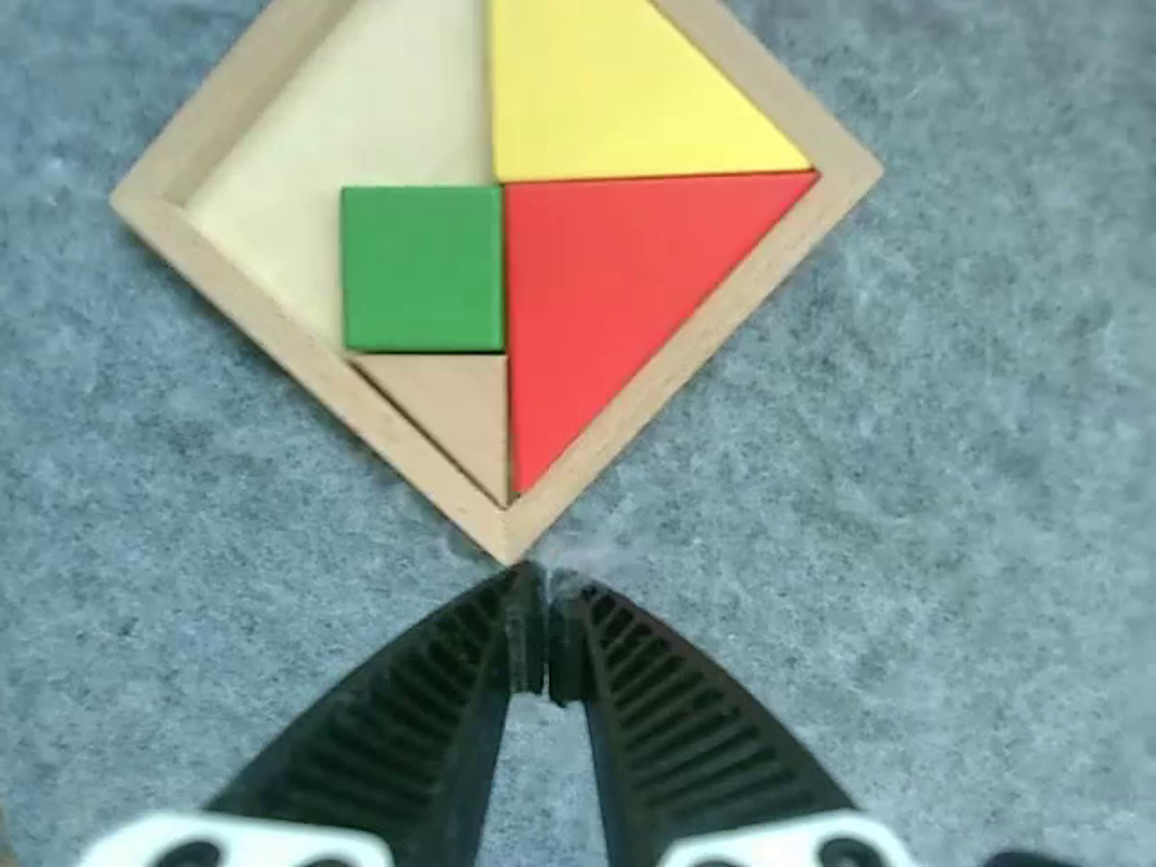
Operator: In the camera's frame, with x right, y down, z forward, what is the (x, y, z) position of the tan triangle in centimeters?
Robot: (-3.2, -0.7, 18.3)
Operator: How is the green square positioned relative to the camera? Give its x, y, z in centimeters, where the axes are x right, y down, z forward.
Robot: (-3.8, -3.6, 17.7)
